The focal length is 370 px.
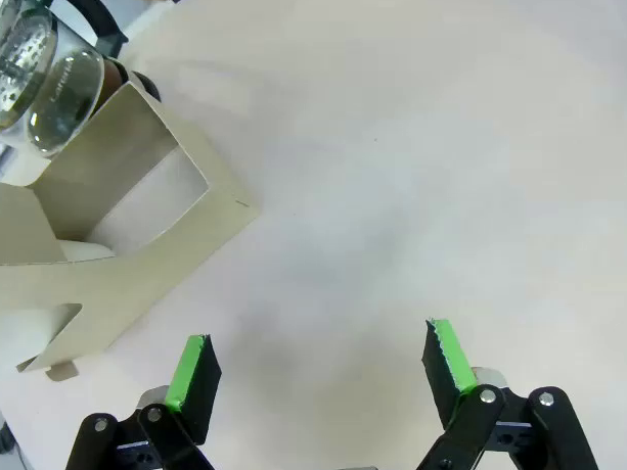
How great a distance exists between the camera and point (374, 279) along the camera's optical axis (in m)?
0.240

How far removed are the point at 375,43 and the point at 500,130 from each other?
0.113m

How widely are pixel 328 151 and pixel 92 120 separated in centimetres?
15.4

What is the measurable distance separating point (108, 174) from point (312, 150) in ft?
0.471

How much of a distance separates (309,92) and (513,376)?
0.824 ft

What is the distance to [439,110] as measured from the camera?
0.243 meters

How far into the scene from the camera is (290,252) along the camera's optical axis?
0.816 feet

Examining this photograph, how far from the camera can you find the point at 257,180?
0.842 feet

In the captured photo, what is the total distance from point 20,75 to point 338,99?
0.688 feet

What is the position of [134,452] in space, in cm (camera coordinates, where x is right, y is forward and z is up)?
(-5.0, 8.3, -6.1)

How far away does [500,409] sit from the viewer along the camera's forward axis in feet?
0.268

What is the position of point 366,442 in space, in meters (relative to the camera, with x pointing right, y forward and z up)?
(0.037, 0.230, -0.146)

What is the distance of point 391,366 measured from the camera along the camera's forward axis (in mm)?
233

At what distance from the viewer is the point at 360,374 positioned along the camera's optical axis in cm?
23.6

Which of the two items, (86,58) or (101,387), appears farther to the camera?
(101,387)

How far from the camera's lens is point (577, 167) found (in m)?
0.225

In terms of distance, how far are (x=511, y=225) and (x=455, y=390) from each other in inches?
6.73

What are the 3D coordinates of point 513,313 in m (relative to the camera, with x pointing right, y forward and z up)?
(0.137, 0.225, -0.053)

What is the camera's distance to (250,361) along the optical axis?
24.6cm

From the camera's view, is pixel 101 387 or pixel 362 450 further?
pixel 101 387

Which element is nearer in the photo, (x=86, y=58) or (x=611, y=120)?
(x=86, y=58)
